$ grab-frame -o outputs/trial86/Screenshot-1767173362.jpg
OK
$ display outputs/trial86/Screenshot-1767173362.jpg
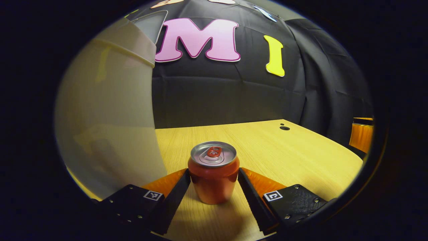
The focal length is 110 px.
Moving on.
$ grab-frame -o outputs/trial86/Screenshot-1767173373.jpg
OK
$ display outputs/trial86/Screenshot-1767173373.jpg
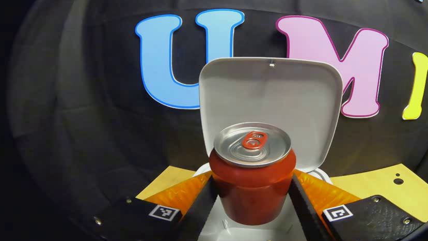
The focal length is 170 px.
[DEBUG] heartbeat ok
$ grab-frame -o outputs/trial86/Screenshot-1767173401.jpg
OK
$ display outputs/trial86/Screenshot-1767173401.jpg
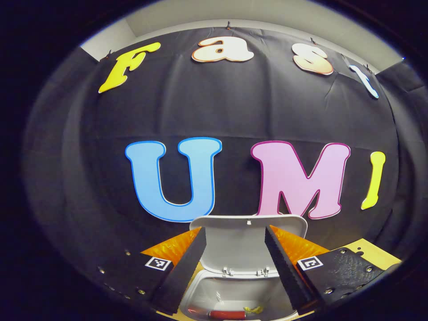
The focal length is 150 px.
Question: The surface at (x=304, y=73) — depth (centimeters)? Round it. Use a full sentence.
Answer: The camera's distance to the surface at (x=304, y=73) comes out to 37 cm.

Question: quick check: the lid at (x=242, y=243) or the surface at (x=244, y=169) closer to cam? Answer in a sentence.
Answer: Depth-wise, of the lid at (x=242, y=243) and the surface at (x=244, y=169), the nearer is the lid at (x=242, y=243).

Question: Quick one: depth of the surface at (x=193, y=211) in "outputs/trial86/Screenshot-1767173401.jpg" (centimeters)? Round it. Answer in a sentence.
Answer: Measured from the camera, the surface at (x=193, y=211) in "outputs/trial86/Screenshot-1767173401.jpg" is 43 cm away.

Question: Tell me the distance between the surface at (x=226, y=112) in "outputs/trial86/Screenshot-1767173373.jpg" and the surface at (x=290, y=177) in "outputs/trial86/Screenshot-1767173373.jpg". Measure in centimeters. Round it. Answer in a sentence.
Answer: The real-world distance between the surface at (x=226, y=112) in "outputs/trial86/Screenshot-1767173373.jpg" and the surface at (x=290, y=177) in "outputs/trial86/Screenshot-1767173373.jpg" is approximately 14 cm.

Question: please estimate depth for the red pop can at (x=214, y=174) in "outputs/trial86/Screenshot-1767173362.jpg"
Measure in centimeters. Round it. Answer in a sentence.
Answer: From the lens, the red pop can at (x=214, y=174) in "outputs/trial86/Screenshot-1767173362.jpg" is about 10 cm away.

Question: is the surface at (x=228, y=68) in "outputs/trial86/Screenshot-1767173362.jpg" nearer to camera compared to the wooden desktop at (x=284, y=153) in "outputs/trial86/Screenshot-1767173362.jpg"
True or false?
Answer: false

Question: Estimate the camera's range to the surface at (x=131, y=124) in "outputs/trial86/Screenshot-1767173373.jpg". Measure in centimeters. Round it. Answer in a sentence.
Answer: The surface at (x=131, y=124) in "outputs/trial86/Screenshot-1767173373.jpg" has a depth from the camera of 59 cm.

